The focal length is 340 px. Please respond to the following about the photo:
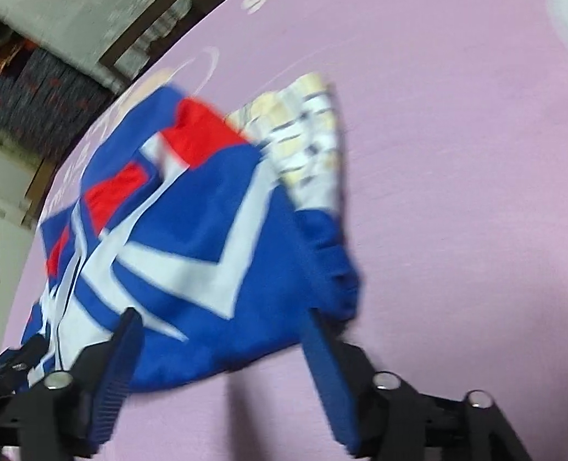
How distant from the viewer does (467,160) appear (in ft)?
0.448

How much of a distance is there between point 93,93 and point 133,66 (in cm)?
36.6

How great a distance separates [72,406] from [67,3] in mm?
1196

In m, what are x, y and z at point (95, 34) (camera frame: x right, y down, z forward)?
(-0.586, -0.657, 0.850)

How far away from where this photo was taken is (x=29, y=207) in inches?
47.20

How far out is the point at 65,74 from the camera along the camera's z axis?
1.073 m

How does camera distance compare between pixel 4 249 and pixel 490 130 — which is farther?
pixel 4 249

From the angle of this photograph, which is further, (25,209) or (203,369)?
(25,209)

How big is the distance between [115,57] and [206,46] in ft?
1.644

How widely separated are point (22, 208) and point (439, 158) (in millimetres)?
1594

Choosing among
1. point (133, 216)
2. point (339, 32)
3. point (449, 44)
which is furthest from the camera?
point (339, 32)

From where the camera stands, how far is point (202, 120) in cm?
23.1

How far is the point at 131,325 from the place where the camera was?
0.332ft

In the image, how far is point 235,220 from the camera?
0.183 metres

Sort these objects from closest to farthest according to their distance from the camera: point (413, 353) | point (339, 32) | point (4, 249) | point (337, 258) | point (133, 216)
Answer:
point (413, 353), point (337, 258), point (133, 216), point (339, 32), point (4, 249)

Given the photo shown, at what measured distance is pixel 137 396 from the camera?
177 mm

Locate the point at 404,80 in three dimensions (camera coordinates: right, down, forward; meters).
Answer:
(0.076, -0.089, 0.183)

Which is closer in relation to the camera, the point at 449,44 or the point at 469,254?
the point at 469,254

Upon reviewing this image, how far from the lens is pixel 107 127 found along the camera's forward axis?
0.548 metres

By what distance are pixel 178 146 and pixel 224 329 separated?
0.142 metres

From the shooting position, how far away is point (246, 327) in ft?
0.501

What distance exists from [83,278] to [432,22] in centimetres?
31.0

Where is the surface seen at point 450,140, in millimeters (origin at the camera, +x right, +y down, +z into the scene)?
(83, -43, 146)
